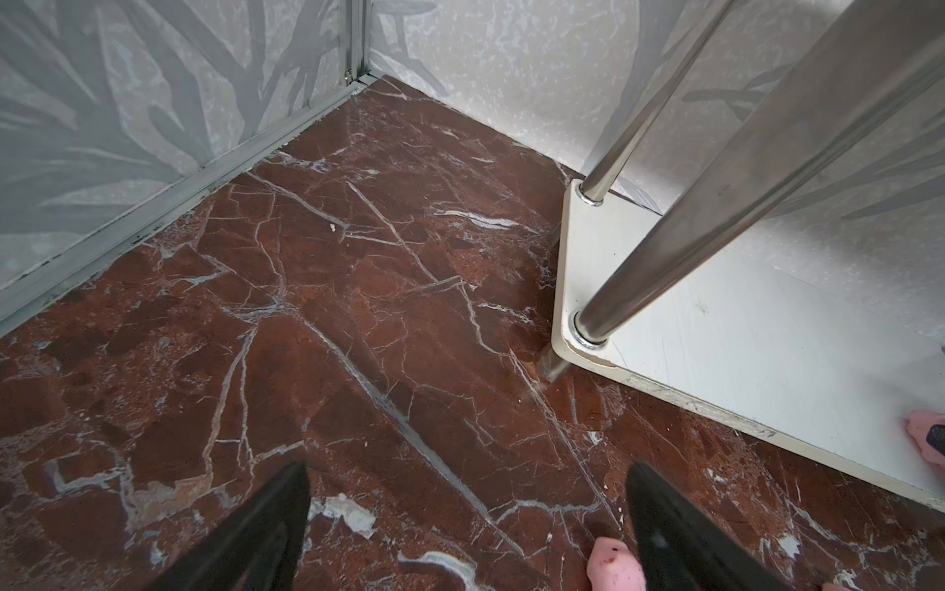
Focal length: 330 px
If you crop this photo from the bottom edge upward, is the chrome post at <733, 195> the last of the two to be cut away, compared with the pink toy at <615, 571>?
yes
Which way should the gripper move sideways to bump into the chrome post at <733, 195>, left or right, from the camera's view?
right
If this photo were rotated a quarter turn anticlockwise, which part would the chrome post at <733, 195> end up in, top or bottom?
top
